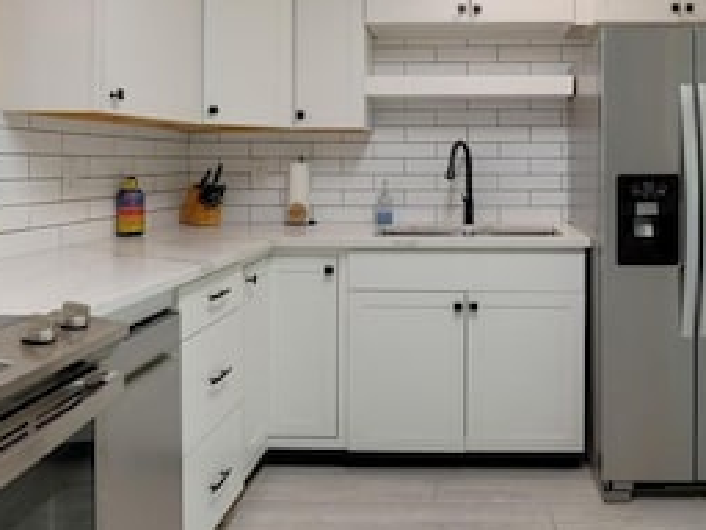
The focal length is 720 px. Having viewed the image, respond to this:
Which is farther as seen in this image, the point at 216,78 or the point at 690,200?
the point at 216,78

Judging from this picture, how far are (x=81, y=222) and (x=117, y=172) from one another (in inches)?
13.7

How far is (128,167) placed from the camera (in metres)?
3.08

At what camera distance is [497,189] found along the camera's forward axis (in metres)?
3.39

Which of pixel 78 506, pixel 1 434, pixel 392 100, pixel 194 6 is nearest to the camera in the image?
pixel 1 434

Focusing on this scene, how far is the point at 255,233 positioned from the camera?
324 cm

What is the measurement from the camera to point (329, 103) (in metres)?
3.19

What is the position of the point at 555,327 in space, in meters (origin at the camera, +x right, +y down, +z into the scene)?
(0.81, 0.23, 2.77)

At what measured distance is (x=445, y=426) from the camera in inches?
114

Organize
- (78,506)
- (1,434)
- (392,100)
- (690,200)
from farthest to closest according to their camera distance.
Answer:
1. (392,100)
2. (690,200)
3. (78,506)
4. (1,434)

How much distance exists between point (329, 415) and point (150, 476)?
115 centimetres

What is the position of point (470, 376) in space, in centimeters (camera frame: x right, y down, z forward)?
(48, 42, 285)

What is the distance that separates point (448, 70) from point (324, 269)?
1177 mm

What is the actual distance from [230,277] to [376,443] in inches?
37.1

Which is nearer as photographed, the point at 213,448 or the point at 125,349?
the point at 125,349

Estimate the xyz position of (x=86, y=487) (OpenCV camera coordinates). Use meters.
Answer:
(-0.49, 0.41, 1.57)

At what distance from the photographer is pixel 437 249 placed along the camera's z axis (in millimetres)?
2813

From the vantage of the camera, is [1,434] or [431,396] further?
[431,396]

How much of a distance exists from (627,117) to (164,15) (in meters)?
1.70

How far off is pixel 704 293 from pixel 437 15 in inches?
63.7

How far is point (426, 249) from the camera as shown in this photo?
9.26 feet

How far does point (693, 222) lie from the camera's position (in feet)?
7.87

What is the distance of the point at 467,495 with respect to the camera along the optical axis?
2708mm
